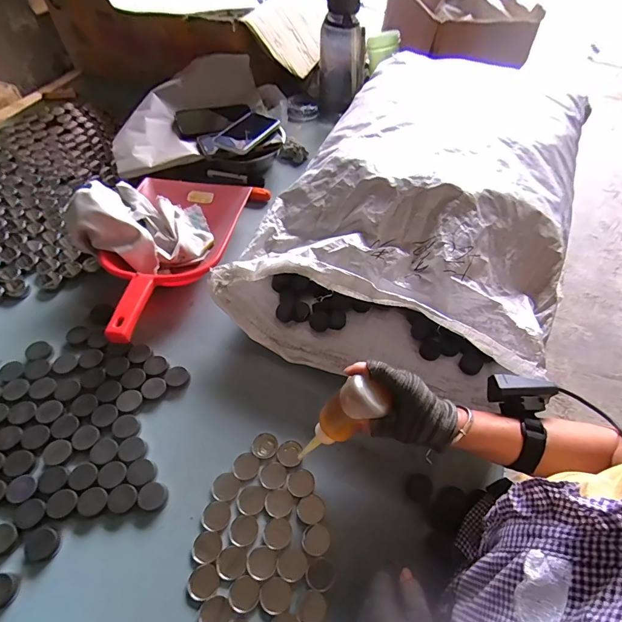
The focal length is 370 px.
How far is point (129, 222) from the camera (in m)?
0.56
